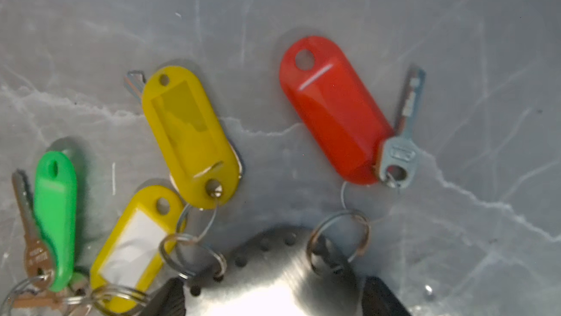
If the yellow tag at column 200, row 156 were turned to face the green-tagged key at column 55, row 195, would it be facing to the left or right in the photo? Left.
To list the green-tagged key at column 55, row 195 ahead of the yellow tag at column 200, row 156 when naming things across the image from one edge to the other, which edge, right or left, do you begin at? Left.
